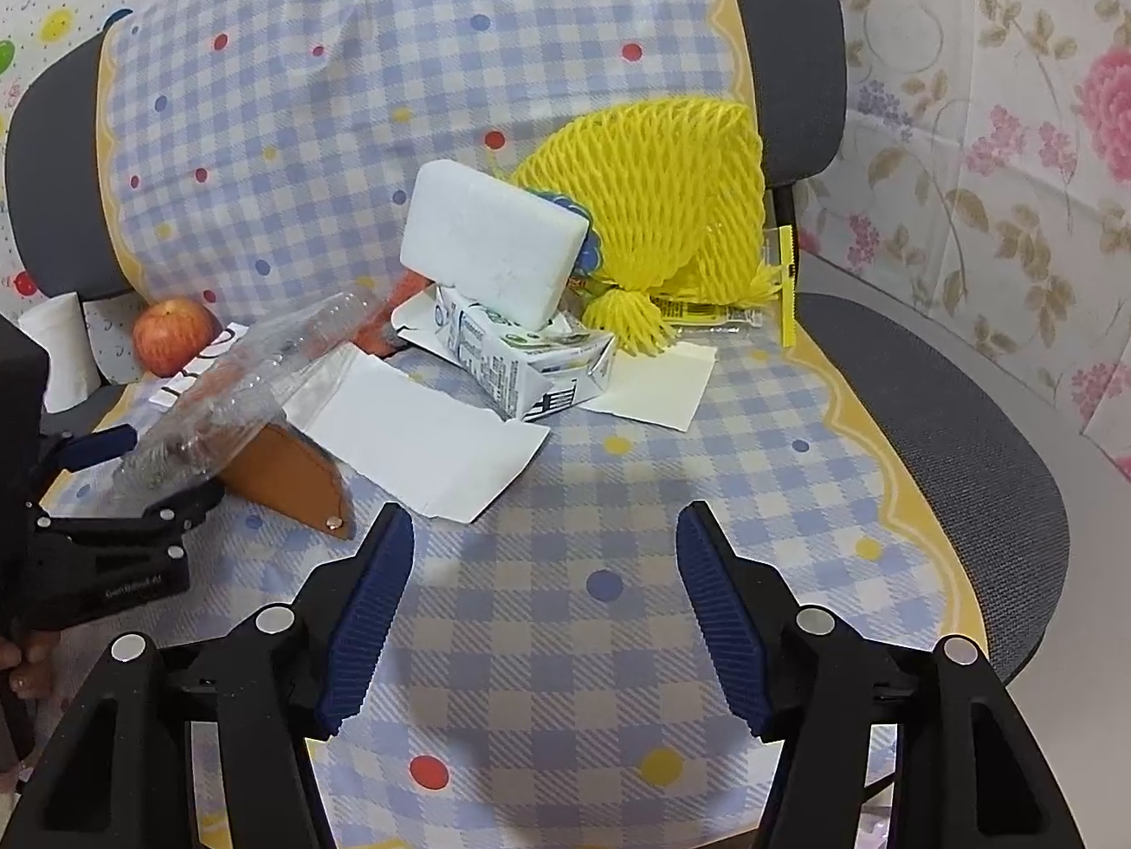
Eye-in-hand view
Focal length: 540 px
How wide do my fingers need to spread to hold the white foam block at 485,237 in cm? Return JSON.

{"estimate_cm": 7.1}

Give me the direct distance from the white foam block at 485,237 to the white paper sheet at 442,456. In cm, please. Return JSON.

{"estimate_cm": 12.6}

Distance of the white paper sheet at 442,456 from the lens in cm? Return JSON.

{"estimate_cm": 27.1}

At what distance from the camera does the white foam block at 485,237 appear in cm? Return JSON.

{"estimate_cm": 29.8}

